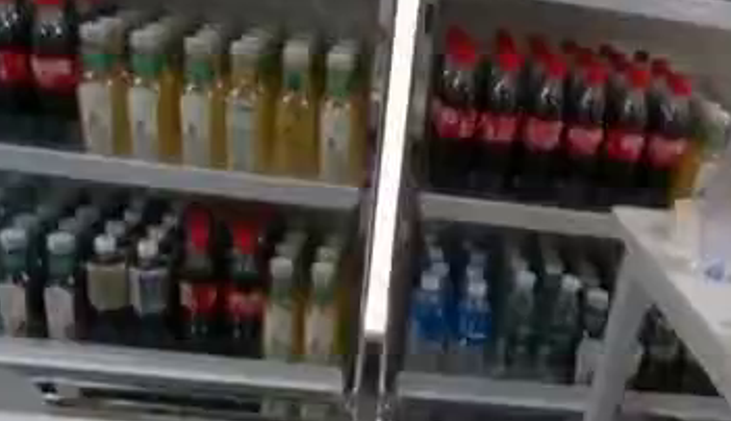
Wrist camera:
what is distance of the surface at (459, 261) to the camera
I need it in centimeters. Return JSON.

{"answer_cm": 128.8}

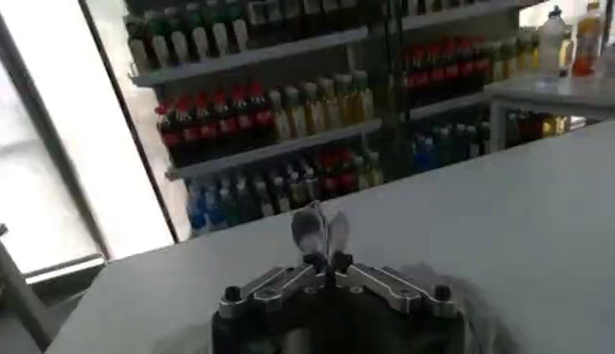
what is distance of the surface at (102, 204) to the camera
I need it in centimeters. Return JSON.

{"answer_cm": 185.5}

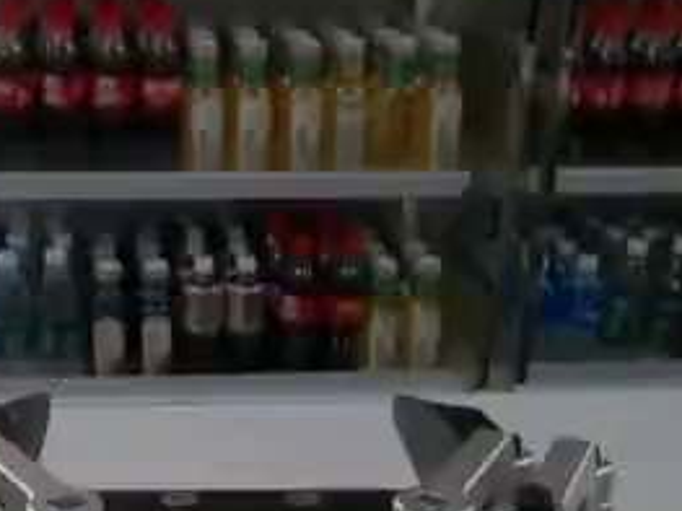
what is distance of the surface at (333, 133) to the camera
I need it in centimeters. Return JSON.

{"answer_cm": 129.4}

